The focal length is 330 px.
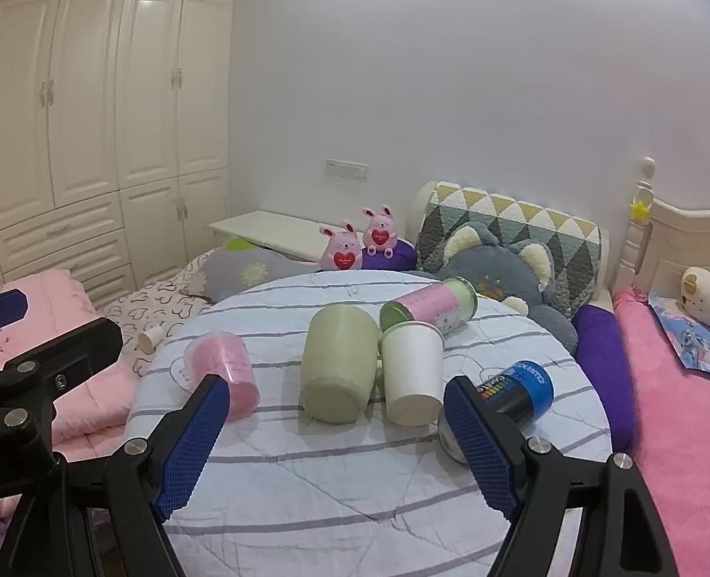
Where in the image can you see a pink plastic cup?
(224, 374)

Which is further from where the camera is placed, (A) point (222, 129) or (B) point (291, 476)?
(A) point (222, 129)

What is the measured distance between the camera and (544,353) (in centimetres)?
39.3

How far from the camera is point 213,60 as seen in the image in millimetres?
1509

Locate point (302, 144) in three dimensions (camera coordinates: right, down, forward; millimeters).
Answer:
(-260, -732, 1548)

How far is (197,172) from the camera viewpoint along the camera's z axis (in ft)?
5.717

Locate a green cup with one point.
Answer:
(338, 366)

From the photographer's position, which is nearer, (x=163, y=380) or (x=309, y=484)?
(x=309, y=484)

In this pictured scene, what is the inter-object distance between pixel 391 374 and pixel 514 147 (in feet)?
3.560

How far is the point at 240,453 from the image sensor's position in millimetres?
243

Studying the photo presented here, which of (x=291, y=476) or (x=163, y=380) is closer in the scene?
(x=291, y=476)

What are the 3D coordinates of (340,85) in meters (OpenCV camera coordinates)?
(-0.053, -0.929, 1.303)

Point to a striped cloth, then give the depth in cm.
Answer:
[341, 505], 21.0 cm

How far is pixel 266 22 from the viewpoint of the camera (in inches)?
53.23

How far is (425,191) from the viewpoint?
118.4 centimetres

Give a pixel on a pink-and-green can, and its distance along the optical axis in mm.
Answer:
[429,305], 385 mm

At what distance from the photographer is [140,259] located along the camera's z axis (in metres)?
1.610

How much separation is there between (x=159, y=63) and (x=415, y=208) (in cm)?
158.7

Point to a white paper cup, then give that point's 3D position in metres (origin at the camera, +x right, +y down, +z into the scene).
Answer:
[413,374], at (0.053, 0.076, 0.283)

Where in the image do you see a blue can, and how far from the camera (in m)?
(512, 393), 0.248 m

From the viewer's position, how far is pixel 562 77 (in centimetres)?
80.0

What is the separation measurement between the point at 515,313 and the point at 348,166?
117.0 cm

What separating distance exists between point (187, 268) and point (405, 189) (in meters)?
1.087
